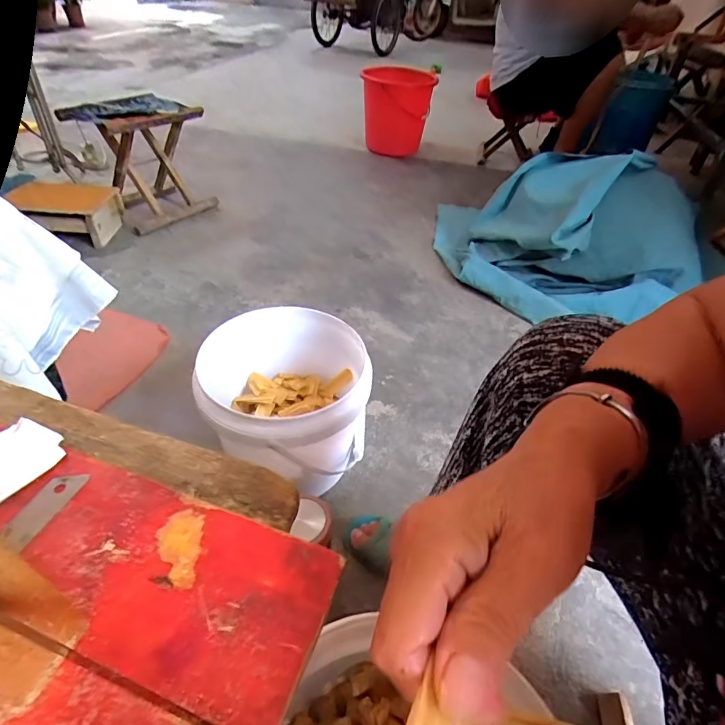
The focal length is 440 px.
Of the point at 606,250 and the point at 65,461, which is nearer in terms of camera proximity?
the point at 65,461

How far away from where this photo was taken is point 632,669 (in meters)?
0.57

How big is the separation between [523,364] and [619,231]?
39.41 inches

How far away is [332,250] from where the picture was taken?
130.7cm

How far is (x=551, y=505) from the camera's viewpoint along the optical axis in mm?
165

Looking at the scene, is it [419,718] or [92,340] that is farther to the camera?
[92,340]

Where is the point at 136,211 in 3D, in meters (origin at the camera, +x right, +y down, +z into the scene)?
(-0.674, -0.451, 1.323)

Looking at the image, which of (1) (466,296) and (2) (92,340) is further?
(1) (466,296)

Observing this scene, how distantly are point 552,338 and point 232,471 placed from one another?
10.17 inches

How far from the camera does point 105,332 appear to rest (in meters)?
0.93

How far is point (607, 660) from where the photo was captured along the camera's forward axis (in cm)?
58.7

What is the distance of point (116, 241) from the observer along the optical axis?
4.087 feet

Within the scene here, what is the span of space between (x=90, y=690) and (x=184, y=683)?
3.5 centimetres

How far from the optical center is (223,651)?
0.601 ft

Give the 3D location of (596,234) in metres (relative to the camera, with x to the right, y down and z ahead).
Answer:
(0.601, -0.329, 1.136)

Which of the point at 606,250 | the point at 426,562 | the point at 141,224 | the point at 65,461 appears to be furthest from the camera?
the point at 141,224

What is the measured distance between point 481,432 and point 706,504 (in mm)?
181

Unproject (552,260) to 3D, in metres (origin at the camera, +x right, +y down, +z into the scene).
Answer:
(0.501, -0.270, 1.169)

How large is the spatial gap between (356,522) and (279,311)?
0.36 meters

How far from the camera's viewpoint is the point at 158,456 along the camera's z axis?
26.3 centimetres

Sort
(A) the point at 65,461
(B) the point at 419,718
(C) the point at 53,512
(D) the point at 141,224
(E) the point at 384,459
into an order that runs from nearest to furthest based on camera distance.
1. (B) the point at 419,718
2. (C) the point at 53,512
3. (A) the point at 65,461
4. (E) the point at 384,459
5. (D) the point at 141,224

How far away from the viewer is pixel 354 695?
0.42 metres

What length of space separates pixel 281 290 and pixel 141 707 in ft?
3.40
